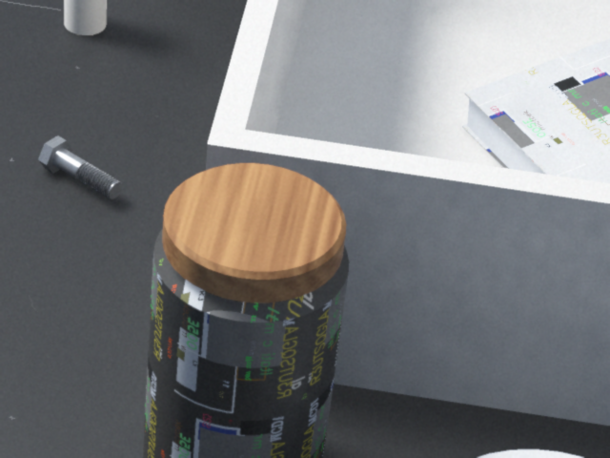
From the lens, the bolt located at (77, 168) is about 93.0 centimetres away.
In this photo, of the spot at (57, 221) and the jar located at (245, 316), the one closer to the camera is the jar located at (245, 316).
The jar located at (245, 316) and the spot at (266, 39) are 18.0 centimetres apart.
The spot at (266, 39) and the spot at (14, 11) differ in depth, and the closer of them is the spot at (266, 39).
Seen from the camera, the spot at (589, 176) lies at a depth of 93.4 centimetres.
